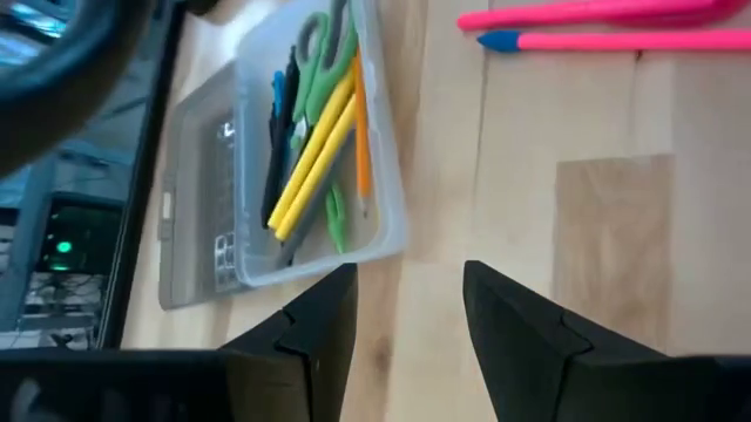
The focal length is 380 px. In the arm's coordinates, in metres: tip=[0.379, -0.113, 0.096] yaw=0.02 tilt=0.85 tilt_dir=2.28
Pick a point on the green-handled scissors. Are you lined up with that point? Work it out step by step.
Green-handled scissors: pixel (323, 47)
Going straight down, the gripper lands at: (518, 297)
Error right in the image ≈ -0.111 m
Error up in the image ≈ 0.179 m
Image right, in the arm's axes = (cos(yaw), sin(yaw)) = (cos(0.02), sin(0.02)) = (1.000, 0.020)
Image up, in the arm's axes = (-sin(yaw), cos(yaw)) = (-0.020, 1.000)
Move = error right × image right + error up × image up = -0.111 × (1.000, 0.020) + 0.179 × (-0.020, 1.000) = (-0.115, 0.177) m
New position = tip + move = (0.379, -0.113) + (-0.115, 0.177) = (0.264, 0.064) m
Length of the move = √((-0.115)² + 0.177²) = 0.211 m
Lined up (within 0.02 m)? 0.211 ≥ 0.02, so no
